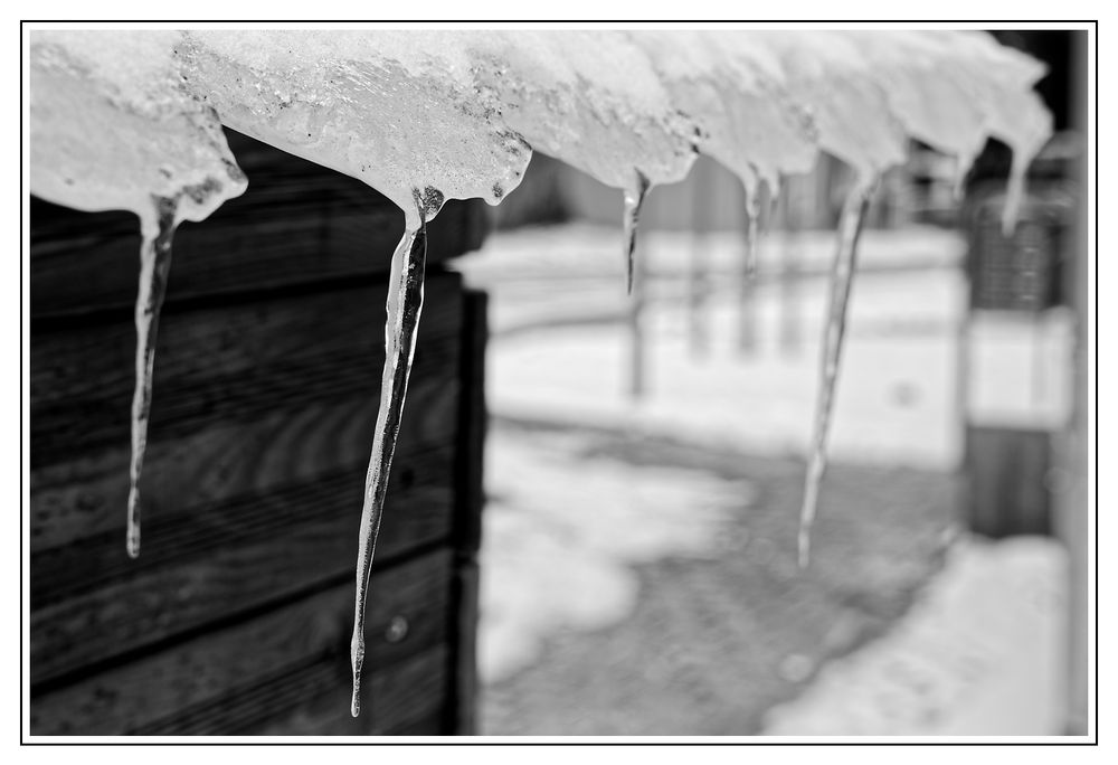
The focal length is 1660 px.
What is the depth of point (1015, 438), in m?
3.985
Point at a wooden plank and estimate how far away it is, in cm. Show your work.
Position in the image: (238, 238)
Edges: (30, 262), (483, 208)
Size in the image = sqrt((483 - 30)^2 + (262 - 208)^2) = 456 px
Actual size ≈ 46.8 cm
Depth = focal length * actual size / size in the image = 1660 * 46.8 / 456 = 170.4 cm
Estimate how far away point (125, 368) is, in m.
1.631
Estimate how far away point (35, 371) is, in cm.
157.5
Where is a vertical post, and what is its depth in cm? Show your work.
Position in the image: (1078, 423)
Edges: (1078, 730), (1083, 31)
Size in the image = sqrt((1083 - 1078)^2 + (730 - 31)^2) = 699 px
Actual size ≈ 116.8 cm
Depth = focal length * actual size / size in the image = 1660 * 116.8 / 699 = 277.4 cm
